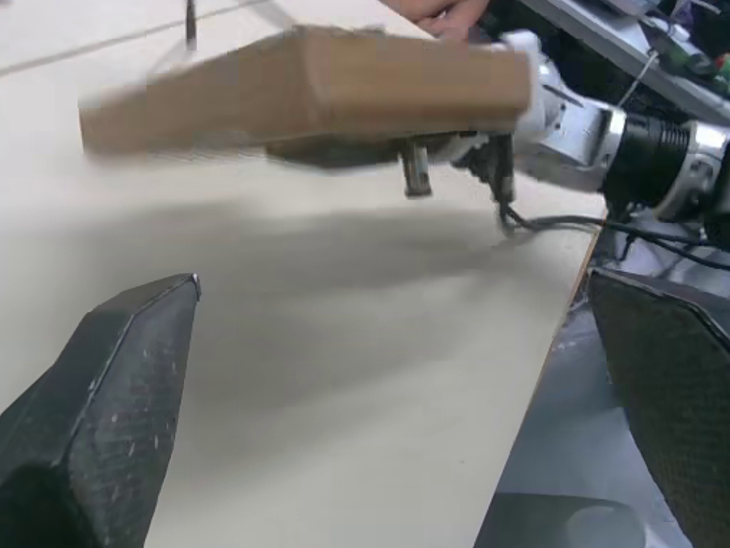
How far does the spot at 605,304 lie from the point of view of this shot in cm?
9.9
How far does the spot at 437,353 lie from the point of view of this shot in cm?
33.6
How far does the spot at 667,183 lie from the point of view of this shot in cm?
37.2
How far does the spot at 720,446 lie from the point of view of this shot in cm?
7.0
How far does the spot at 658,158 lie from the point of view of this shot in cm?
36.6
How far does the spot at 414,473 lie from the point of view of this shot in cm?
28.4
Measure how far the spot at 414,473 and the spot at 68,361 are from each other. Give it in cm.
24.4
